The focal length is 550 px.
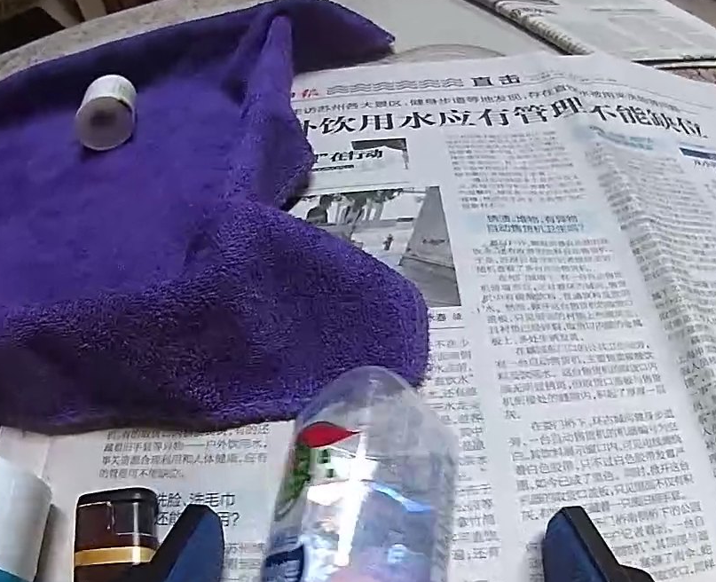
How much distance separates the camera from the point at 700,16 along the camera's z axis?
5.299ft

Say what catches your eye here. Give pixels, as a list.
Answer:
- clear candy bottle (357, 567)

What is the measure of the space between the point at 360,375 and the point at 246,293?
40 mm

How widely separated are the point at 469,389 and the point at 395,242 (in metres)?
0.061

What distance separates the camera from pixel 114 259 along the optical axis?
185 mm

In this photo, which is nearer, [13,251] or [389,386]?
[389,386]

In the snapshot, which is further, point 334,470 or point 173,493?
point 173,493

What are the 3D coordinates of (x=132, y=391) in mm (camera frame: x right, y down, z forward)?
(-59, 25, 133)

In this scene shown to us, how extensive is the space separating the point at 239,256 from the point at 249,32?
0.581 ft

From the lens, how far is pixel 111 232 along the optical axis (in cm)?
19.6

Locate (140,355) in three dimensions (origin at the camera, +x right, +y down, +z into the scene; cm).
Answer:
(-5.4, 1.5, 12.7)

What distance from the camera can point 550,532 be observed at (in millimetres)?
105

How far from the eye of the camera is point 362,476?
0.093 m

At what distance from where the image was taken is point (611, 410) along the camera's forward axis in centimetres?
13.3

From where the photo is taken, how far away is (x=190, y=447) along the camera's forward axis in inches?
5.39

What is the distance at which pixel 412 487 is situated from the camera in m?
0.095

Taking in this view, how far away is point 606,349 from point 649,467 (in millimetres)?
38

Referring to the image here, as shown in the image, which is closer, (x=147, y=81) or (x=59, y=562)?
(x=59, y=562)
